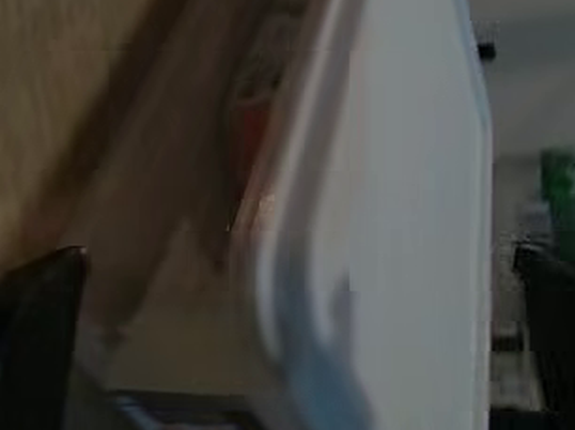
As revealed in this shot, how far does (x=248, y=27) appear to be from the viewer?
0.550 feet

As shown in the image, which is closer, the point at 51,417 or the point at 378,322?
the point at 51,417

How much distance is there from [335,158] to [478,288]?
12.1 centimetres

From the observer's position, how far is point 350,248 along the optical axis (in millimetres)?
118

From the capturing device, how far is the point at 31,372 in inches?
3.35

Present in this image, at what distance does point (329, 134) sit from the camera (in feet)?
0.37

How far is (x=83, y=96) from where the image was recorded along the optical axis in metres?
0.14

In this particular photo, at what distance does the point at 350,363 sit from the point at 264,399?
0.02 meters

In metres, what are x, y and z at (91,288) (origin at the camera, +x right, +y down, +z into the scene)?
(-0.032, 0.012, 0.125)

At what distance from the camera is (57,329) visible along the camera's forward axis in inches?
3.68

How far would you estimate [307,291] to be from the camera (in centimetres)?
10.0

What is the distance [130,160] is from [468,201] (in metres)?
0.11

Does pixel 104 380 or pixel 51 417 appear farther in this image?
pixel 104 380

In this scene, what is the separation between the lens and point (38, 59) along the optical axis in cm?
12.7

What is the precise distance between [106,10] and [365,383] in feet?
0.28

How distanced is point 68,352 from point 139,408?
0.04 metres

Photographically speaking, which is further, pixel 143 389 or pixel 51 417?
pixel 143 389

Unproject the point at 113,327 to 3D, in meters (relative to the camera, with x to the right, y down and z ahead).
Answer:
(-0.028, 0.018, 0.123)

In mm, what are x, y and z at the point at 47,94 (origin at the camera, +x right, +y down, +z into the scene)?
(-42, -21, 129)

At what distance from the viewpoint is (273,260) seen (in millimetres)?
97

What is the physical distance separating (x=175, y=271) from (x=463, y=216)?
10.8 centimetres
